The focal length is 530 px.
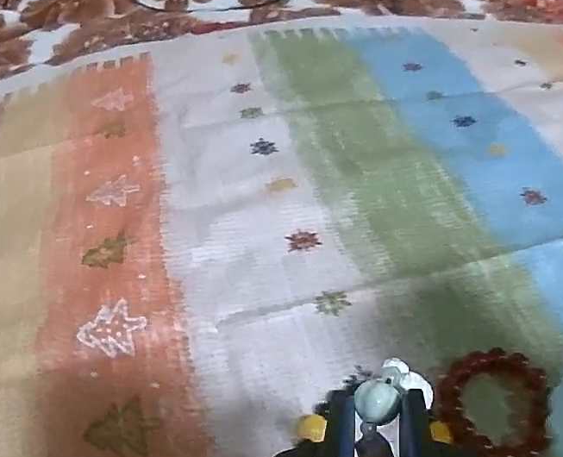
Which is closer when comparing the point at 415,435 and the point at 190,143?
the point at 415,435

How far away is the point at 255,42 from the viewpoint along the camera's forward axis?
1.945 feet

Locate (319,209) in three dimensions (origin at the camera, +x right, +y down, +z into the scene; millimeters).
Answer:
(27, -13, 379)

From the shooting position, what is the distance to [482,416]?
25.0cm

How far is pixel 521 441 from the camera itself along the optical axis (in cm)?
23.7

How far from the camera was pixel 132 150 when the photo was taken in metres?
0.440

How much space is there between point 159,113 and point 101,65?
15.2 centimetres

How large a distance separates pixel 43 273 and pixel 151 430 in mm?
149

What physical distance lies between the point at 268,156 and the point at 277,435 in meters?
0.240

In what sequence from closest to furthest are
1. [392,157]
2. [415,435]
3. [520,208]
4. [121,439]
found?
[415,435]
[121,439]
[520,208]
[392,157]

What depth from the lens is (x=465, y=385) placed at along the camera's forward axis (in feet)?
0.870

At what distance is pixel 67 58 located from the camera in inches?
23.61

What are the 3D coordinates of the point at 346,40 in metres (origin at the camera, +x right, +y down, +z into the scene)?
(0.070, -0.226, 0.602)

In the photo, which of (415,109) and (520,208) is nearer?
(520,208)

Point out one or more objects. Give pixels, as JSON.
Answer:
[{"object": "pale charm bracelet", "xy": [378, 402]}]

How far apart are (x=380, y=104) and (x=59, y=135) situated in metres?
0.307

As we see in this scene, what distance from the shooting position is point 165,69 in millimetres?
553

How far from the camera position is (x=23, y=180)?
0.419 m
